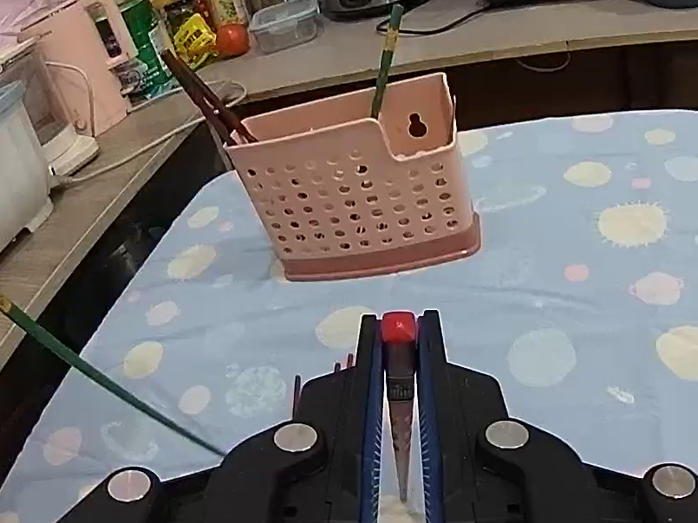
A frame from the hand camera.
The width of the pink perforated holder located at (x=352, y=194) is 18.2 centimetres.
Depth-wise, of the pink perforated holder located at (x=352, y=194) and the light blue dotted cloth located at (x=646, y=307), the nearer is the light blue dotted cloth.
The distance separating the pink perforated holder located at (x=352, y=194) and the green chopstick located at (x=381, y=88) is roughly 9.1 centimetres.
